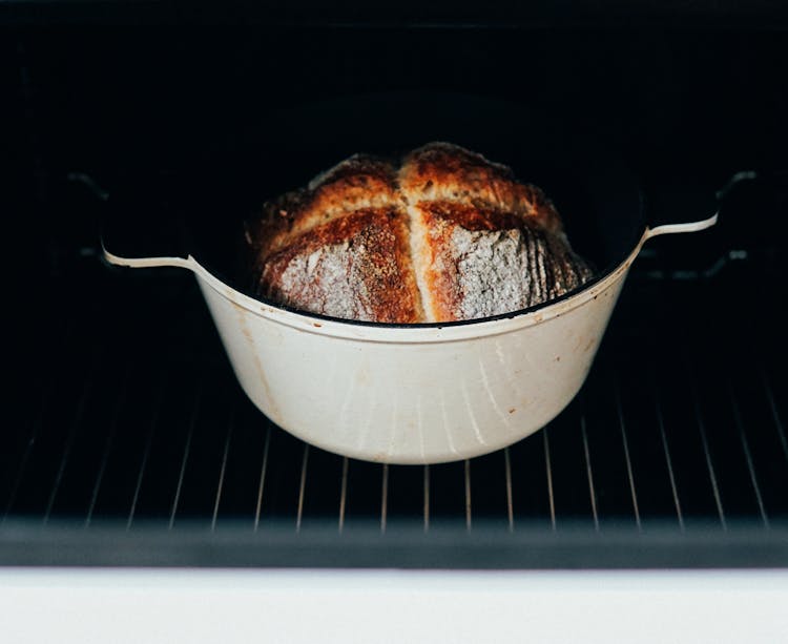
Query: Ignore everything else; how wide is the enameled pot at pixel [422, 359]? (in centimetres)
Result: 29.4 centimetres
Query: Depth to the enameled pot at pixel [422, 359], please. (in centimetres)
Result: The depth is 76.5 centimetres.
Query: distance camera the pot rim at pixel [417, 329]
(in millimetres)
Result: It's about 746 millimetres away.
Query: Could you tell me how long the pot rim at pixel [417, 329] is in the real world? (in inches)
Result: My estimate is 9.4 inches.
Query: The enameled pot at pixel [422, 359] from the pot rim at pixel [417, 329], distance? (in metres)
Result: approx 0.026 metres
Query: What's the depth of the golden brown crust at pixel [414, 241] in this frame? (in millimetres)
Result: It's roughly 856 millimetres from the lens.
